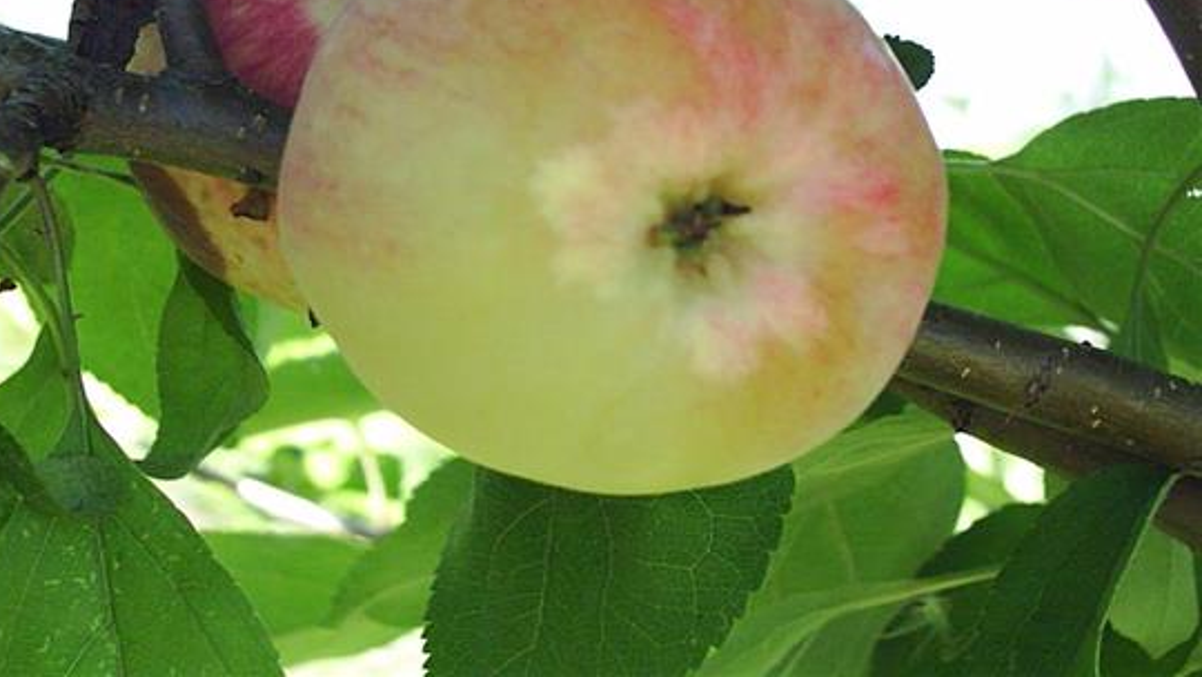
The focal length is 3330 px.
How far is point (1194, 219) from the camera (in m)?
0.532
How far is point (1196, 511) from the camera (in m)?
0.476
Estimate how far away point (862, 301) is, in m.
0.380
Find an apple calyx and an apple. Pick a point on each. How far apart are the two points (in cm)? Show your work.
Apple calyx: at (695, 228), depth ≈ 37.5 cm
Apple: at (611, 197), depth ≈ 36.9 cm
Offset in the image plane ≈ 1.0 cm
Depth offset = 37.5 - 36.9 = 0.6 cm
Straight-line distance = sqrt(offset in the image plane^2 + depth offset^2) = sqrt(1.0^2 + 0.6^2) = 1.2 cm
